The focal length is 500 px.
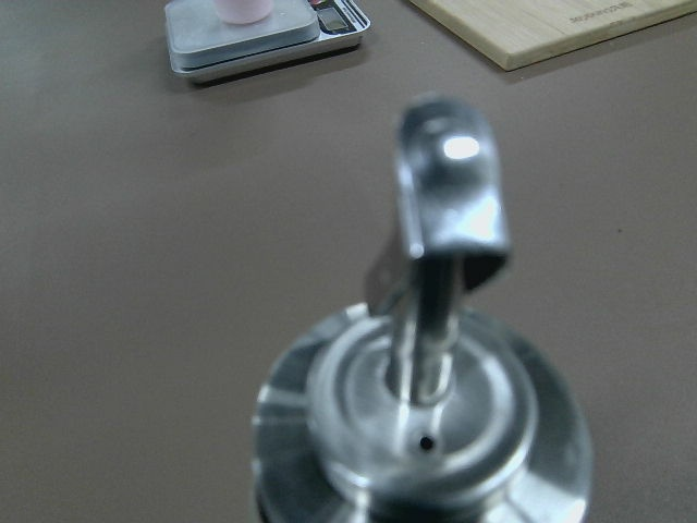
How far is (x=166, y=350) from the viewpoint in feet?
0.96

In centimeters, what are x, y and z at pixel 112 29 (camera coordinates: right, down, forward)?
(-29.4, -28.5, 62.3)

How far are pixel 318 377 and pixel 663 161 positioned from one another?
341 mm

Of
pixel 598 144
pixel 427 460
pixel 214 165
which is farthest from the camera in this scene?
pixel 214 165

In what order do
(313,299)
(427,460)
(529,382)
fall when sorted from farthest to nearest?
1. (313,299)
2. (529,382)
3. (427,460)

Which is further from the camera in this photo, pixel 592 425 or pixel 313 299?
pixel 313 299

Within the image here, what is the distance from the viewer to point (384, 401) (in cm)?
12.1

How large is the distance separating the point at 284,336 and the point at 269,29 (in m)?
0.33

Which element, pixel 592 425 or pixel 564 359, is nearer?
pixel 592 425

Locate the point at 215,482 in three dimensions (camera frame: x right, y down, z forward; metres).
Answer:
(-0.064, 0.106, 0.240)

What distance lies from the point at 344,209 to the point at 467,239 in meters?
0.27

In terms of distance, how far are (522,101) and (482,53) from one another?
89mm

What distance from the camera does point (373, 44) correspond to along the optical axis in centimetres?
52.5

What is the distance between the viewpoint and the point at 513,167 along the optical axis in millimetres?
371

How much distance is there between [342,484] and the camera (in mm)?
112

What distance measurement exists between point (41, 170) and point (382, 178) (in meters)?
0.29

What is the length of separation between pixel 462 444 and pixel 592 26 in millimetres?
482

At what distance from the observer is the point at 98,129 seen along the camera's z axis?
1.533 ft

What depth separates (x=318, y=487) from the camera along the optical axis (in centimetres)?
11.4

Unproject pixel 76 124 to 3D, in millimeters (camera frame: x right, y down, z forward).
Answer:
(-259, -128, 478)

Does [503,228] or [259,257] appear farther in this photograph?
[259,257]

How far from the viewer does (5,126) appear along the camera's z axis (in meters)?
0.49

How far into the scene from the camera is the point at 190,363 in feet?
0.94
